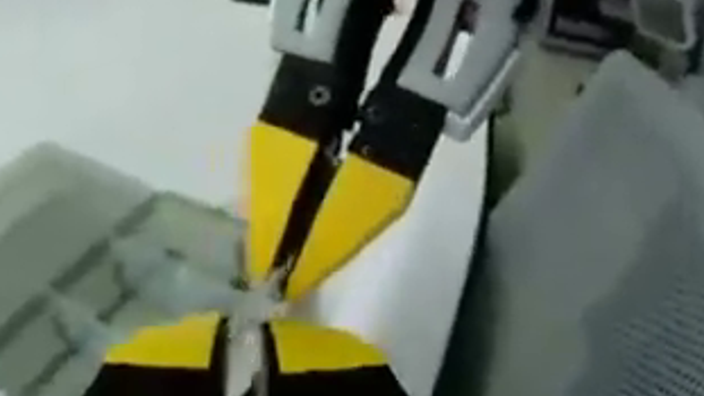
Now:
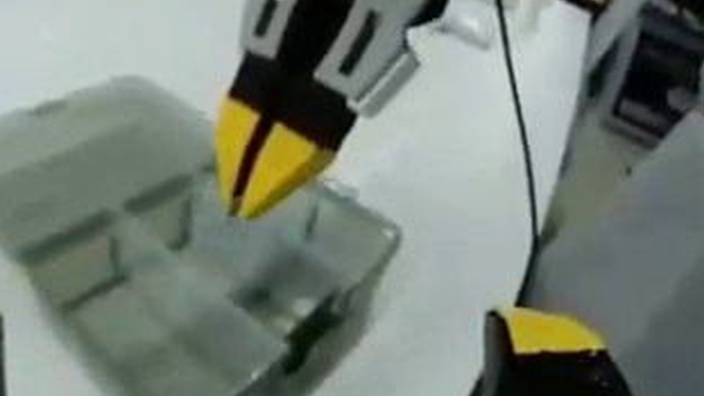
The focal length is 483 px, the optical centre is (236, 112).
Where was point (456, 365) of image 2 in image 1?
[415, 359]
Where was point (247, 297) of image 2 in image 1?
hidden
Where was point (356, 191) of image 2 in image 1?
hidden
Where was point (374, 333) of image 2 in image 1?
hidden
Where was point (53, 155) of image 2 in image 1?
out of view
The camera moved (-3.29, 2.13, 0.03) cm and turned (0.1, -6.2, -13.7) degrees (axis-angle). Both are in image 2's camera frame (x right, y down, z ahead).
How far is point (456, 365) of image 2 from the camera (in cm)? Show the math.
Same point in image 1: (415, 359)
Lens distortion: too large to triangulate
Depth ≈ 22.1 cm
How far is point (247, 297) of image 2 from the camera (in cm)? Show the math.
Same point in image 1: hidden, so can't triangulate
Depth ≈ 25.6 cm
